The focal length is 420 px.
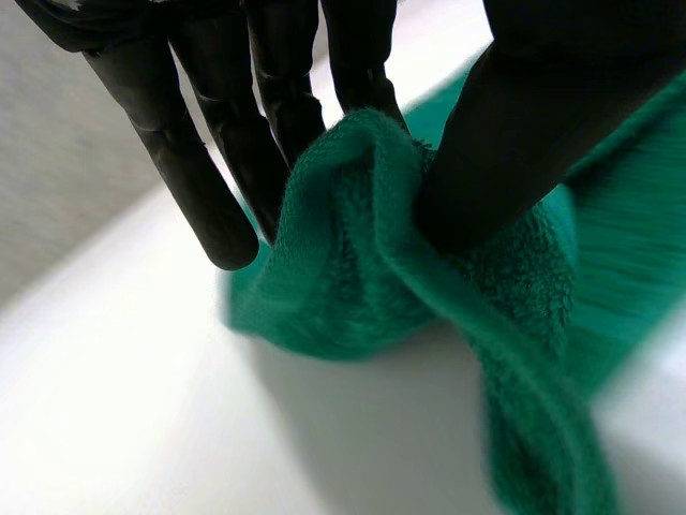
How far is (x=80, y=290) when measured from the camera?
1.361 feet

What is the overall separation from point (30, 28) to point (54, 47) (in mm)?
27

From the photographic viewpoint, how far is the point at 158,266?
13.68 inches

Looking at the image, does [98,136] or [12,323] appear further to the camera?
[98,136]

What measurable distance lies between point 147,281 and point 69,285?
0.585 feet

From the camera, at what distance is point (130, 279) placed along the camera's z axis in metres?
0.361

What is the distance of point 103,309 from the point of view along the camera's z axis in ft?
1.108

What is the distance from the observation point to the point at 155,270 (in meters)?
0.344

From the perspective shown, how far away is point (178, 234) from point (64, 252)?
294 mm

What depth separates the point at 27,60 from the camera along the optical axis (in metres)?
0.496

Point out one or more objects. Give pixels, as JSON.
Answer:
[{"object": "table", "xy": [129, 408]}, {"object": "towel", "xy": [353, 267]}]

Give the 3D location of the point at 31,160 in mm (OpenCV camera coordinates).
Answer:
(-392, -127, 523)

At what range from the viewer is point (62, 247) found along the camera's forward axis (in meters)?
0.565

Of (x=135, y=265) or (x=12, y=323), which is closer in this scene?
(x=135, y=265)

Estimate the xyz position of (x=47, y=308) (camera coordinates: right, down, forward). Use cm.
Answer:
(-30.5, 4.9, 42.9)

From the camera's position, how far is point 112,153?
566 millimetres

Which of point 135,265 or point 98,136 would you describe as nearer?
point 135,265

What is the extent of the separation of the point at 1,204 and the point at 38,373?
1.074 feet
